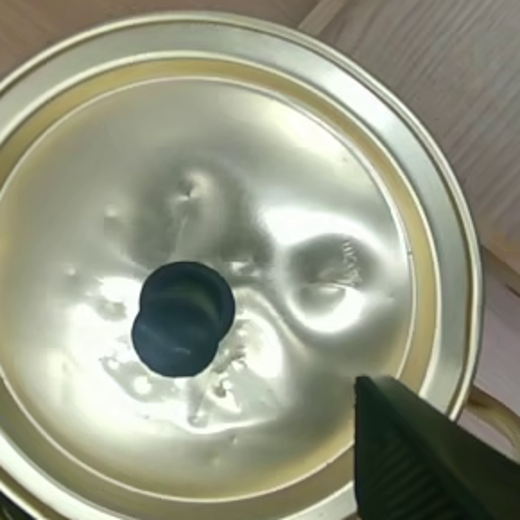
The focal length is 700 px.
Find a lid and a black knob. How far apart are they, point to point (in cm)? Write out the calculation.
Lid: at (189, 225), depth ≈ 20.4 cm
Black knob: at (185, 318), depth ≈ 18.1 cm
Difference in the image plane ≈ 2.4 cm
Depth difference = 20.4 − 18.1 = 2.3 cm
Distance = √(difference in the image plane² + depth difference²) = √(2.4² + 2.3²) = 3.3 cm
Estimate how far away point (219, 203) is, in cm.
20.4
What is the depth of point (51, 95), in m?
0.199
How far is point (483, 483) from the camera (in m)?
0.075
